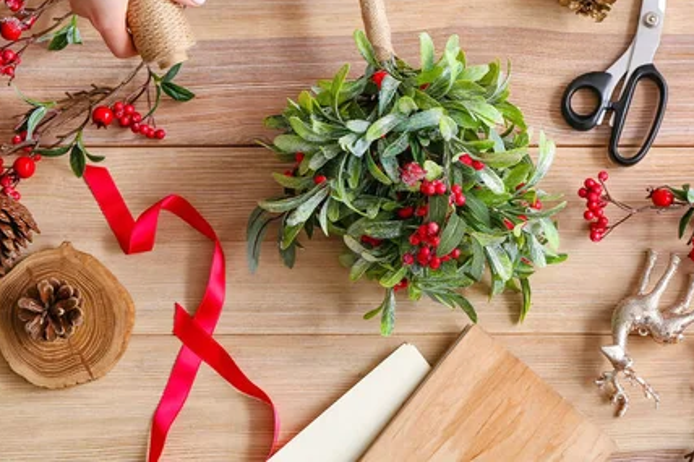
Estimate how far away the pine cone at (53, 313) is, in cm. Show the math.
Opposite edges: (16, 308), (83, 309)
True size ≈ 7.7 cm
Size in the image = √((83 - 16)² + (309 - 308)²) = 67 px
Focal length ≈ 930 px
Distance from the camera = focal length × true size / size in the image = 930 × 7.7 / 67 = 106.9 cm
